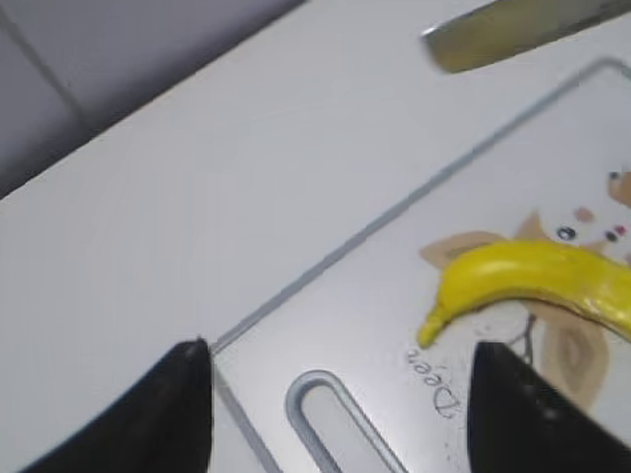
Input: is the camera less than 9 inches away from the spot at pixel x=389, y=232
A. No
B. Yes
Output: A.
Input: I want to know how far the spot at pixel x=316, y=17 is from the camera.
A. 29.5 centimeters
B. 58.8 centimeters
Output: B.
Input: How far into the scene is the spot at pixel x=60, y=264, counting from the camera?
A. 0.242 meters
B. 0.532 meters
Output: B.
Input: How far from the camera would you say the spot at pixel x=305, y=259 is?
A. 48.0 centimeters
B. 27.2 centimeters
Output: A.
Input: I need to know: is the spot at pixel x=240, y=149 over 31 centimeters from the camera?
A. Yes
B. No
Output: A.
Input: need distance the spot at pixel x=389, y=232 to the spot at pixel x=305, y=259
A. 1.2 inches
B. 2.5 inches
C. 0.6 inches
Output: B.
